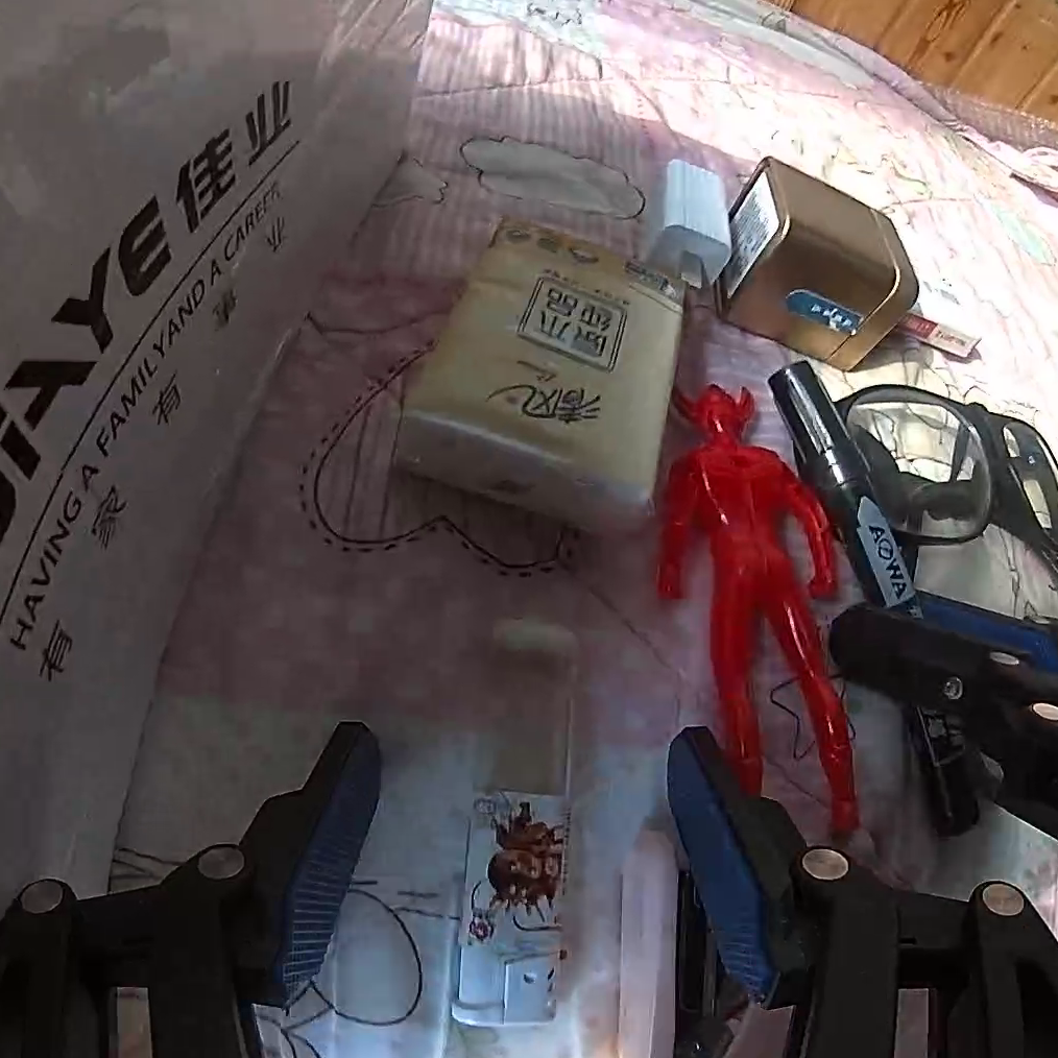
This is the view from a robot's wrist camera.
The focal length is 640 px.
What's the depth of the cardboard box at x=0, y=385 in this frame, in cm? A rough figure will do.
Roughly 5 centimeters.
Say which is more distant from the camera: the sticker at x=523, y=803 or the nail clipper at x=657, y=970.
The sticker is deeper.
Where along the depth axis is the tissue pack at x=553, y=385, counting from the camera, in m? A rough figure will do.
Approximately 0.13 meters.
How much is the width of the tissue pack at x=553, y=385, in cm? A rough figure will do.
That'd be about 5 centimeters.
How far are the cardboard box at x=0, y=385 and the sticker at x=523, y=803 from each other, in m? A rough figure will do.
Best guess: 0.11 meters.
